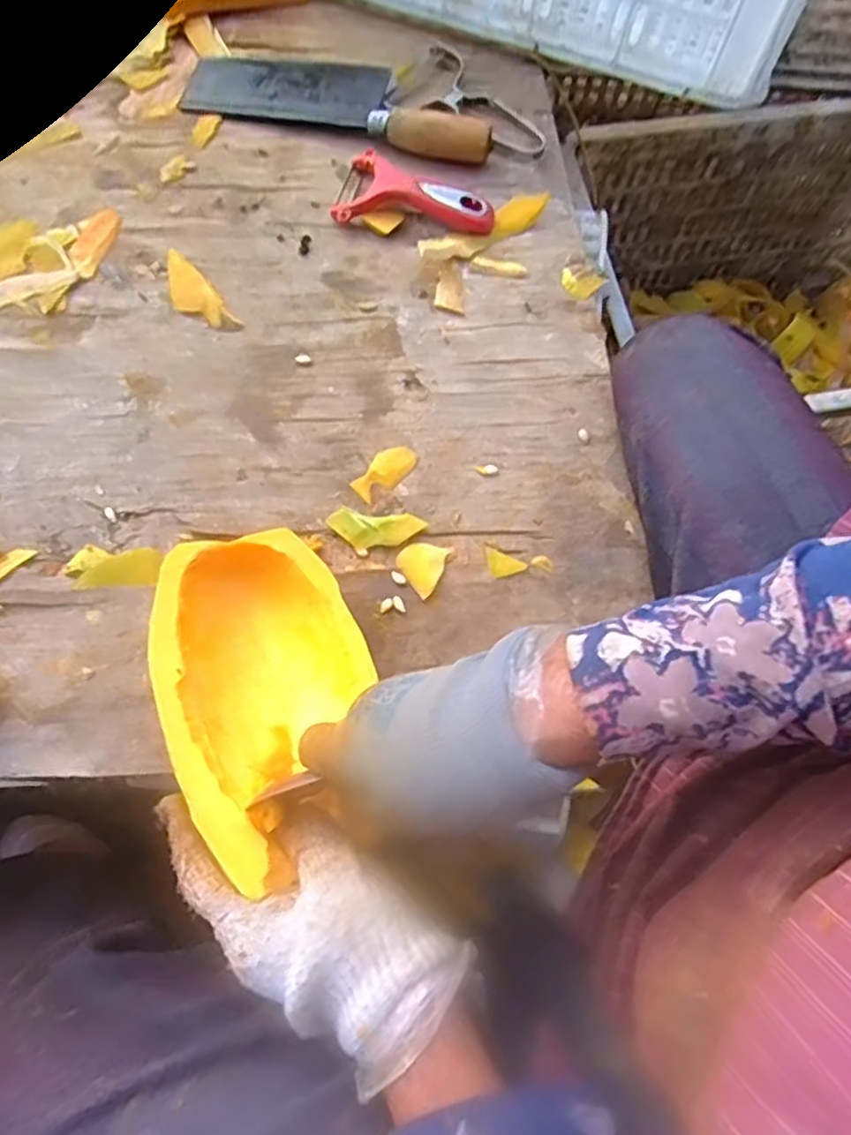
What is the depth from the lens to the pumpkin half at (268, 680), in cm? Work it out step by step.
Edge pixels: (194, 540), (287, 886)
Physical span across the view ≈ 19.9 cm
Span in the image = sqrt((287 - 194)^2 + (886 - 540)^2) = 358 px
Focal length ≈ 700 px
Depth = focal length * physical span / span in the image = 700 * 19.9 / 358 = 38.9 cm
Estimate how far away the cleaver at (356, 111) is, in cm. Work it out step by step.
Edge pixels: (192, 73), (491, 133)
Physical span across the view ≈ 25.2 cm
Span in the image = sqrt((491 - 192)^2 + (133 - 73)^2) = 305 px
Depth = focal length * physical span / span in the image = 700 * 25.2 / 305 = 57.8 cm
